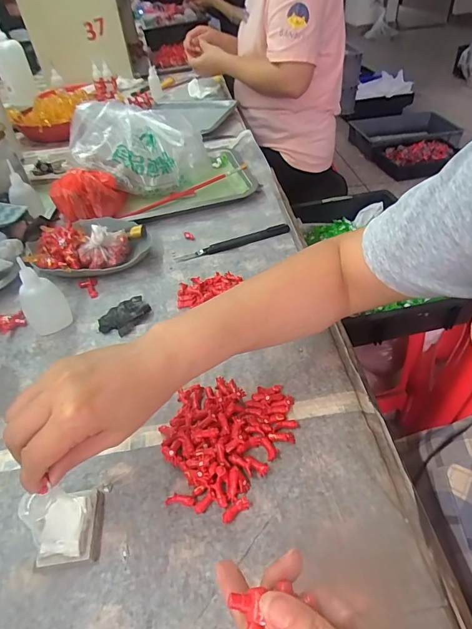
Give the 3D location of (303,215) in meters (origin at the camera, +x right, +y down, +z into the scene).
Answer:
(0.168, -0.247, 0.998)

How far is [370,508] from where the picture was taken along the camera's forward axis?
28.9cm

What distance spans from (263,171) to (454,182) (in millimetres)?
479

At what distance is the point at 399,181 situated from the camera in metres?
2.041

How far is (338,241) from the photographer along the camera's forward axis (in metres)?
0.364

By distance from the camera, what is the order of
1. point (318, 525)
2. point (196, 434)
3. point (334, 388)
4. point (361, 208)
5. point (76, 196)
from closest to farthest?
point (318, 525) < point (196, 434) < point (334, 388) < point (76, 196) < point (361, 208)

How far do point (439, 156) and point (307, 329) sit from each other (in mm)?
2184

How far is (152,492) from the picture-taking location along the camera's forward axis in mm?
316

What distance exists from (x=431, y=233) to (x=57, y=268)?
0.424 m

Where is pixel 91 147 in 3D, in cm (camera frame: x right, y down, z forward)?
(-22.7, -26.2, 62.7)

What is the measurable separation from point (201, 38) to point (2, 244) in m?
0.856

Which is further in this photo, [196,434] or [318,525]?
[196,434]

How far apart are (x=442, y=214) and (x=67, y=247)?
1.434ft

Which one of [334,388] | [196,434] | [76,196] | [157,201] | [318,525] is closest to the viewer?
[318,525]

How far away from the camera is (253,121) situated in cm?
109.5

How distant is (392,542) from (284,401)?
132 mm

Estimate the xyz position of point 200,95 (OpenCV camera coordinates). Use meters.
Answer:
(-0.096, -0.597, 1.088)

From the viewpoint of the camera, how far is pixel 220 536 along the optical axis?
0.943ft

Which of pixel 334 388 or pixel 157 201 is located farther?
pixel 157 201

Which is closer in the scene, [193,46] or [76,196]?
[76,196]

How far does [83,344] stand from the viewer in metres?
0.444

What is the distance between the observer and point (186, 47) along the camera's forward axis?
1.052 metres

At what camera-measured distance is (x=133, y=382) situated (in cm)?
25.8
